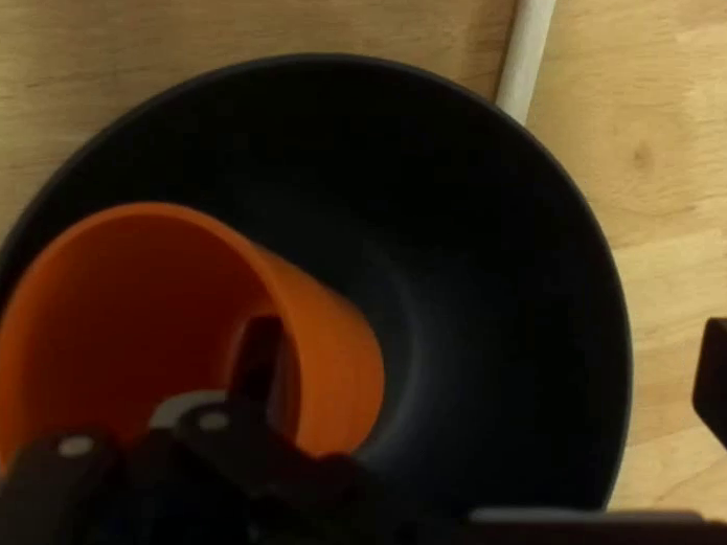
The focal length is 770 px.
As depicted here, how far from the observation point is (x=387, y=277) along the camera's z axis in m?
0.259

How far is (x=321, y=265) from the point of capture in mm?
252

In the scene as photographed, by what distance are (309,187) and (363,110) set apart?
0.044 metres

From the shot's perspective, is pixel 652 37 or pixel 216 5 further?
pixel 652 37

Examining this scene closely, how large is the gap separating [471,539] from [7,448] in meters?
0.110

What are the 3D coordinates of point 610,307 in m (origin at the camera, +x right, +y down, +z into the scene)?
(0.069, 0.010, 0.217)

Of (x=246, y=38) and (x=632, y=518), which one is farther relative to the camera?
(x=246, y=38)

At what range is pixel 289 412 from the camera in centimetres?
14.5

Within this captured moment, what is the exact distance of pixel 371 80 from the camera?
190mm

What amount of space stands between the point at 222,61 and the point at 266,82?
0.203 ft

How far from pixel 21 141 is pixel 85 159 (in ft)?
0.218

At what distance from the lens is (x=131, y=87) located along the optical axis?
23.0cm

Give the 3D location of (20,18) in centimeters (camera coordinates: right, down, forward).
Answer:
(-9.9, -7.3, 21.8)

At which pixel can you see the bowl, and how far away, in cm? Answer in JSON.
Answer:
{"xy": [497, 257], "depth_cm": 24.0}

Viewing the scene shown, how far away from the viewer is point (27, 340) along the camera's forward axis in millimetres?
160

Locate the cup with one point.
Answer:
[342, 368]

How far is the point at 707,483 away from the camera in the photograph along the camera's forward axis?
1.030 ft

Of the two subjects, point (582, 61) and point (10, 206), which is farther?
point (582, 61)

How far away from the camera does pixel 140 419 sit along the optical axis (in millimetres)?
201
